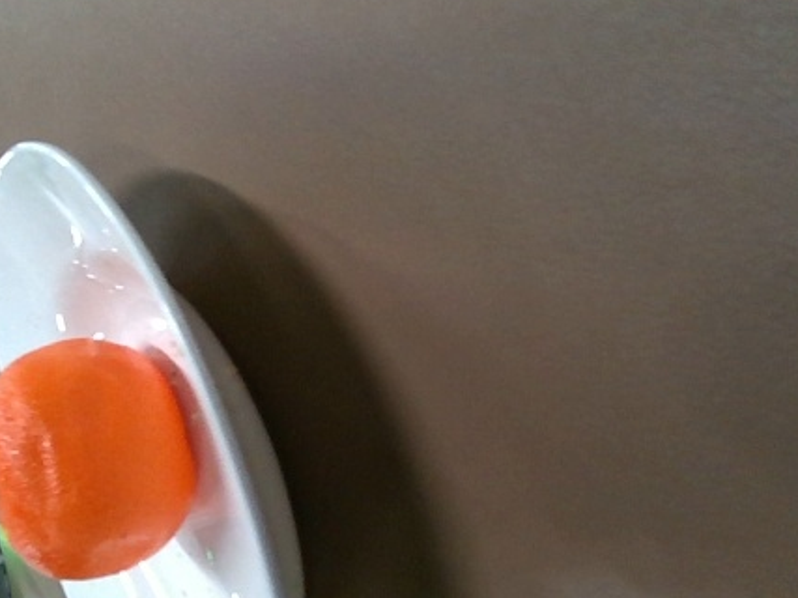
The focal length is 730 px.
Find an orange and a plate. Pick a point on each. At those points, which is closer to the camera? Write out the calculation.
Orange: at (79, 427), depth ≈ 18.2 cm
Plate: at (71, 270), depth ≈ 22.2 cm
Compare the depths: 18.2 < 22.2
Closer to the camera: orange
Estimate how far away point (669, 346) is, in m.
0.100
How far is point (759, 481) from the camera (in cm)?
9.6
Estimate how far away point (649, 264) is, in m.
0.100
